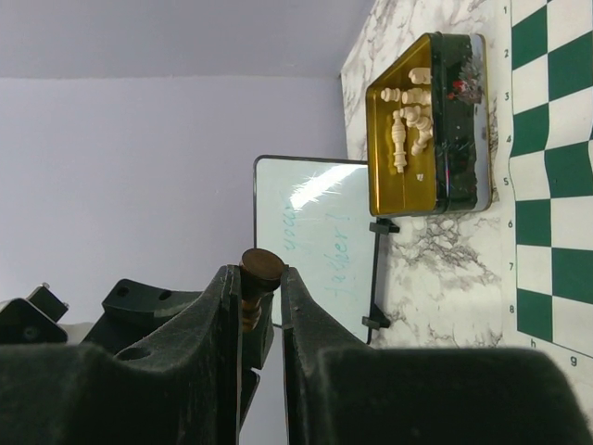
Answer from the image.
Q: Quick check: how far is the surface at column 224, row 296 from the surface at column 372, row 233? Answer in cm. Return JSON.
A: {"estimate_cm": 50.6}
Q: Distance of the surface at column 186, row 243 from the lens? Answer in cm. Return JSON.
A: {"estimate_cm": 76.4}
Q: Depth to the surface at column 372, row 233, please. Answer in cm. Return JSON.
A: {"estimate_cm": 59.8}
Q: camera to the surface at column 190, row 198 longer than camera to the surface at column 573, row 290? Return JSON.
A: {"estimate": true}
